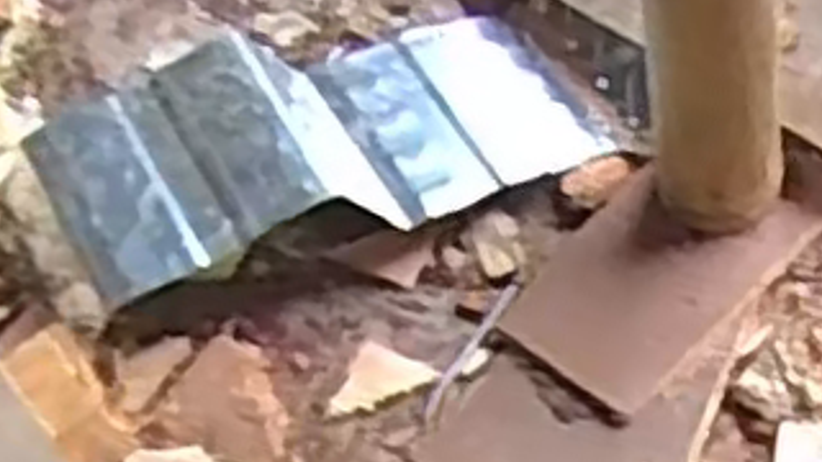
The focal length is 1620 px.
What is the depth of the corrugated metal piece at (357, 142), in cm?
89.0
